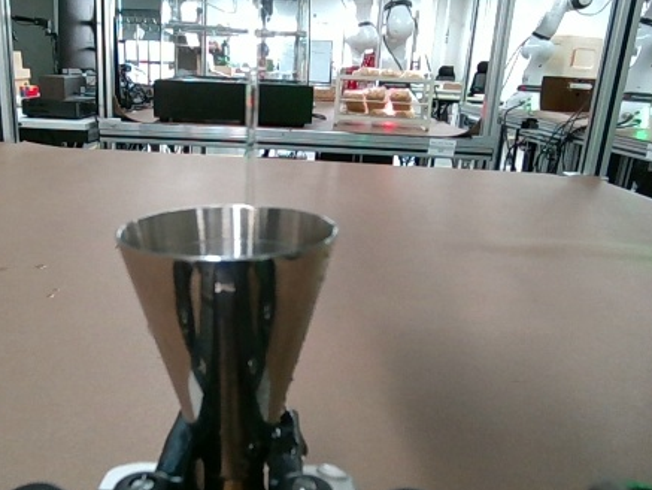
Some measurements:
Query: Could you figure out which of the spot at x=120, y=236 and the spot at x=476, y=410 is farther away?
Result: The spot at x=476, y=410, it's more distant.
Query: Please report the distance between the lens and the spot at x=158, y=87. Give it in centimeters.
Result: Approximately 167.0 centimetres.
Query: between the spot at x=242, y=226 and the spot at x=408, y=172 which is further from camera
Result: I think the spot at x=408, y=172.
Query: Could you tell me how far apart the spot at x=593, y=117 and the spot at x=32, y=462 really are (centimeters)?
Result: Best guess: 116.0 centimetres.
Query: Is the spot at x=593, y=117 farther from the camera than the spot at x=32, y=462, or is it the other way around?
Result: The spot at x=593, y=117 is the more distant one.
Query: How far apart are the spot at x=408, y=172 and the spot at x=242, y=226 in real space, point to point (centimeters)?
Result: Approximately 98.6 centimetres.
